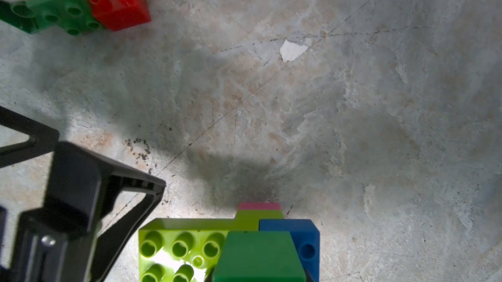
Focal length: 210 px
**Question:** If you faced the camera, which of your ears, right or left, would be farther from the dark green lego brick at pixel [24, 24]?
**Answer:** left

**Question:** Would shifting the dark green lego brick at pixel [24, 24] a little to the right in the picture bring it closer to the blue brick at pixel [303, 230] there?
**Answer:** yes

**Question:** In pixel coordinates where y counts downward from the top row, which of the dark green lego brick at pixel [24, 24] or the blue brick at pixel [303, 230] has the smaller y value?
**Answer:** the dark green lego brick

